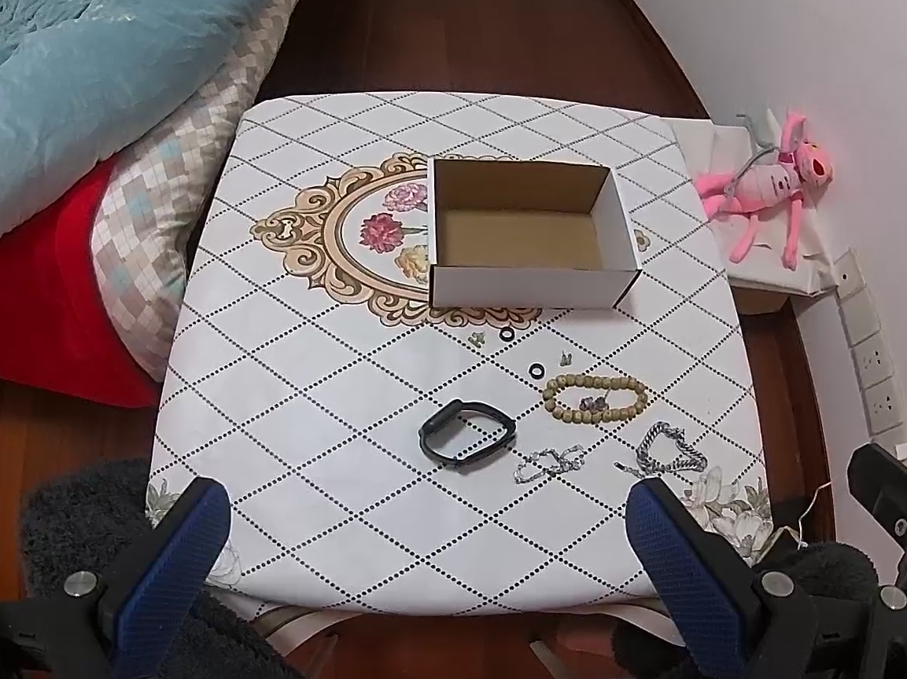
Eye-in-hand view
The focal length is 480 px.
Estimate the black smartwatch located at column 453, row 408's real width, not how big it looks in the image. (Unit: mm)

Roughly 73 millimeters.

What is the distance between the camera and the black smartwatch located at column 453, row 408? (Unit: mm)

390 millimeters from the camera.

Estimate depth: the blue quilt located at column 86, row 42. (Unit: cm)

Roughly 39.0 centimeters from the viewpoint.

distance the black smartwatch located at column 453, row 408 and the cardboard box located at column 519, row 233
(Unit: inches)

~7.7 inches

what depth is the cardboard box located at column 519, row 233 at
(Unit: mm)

471 millimeters, roughly.

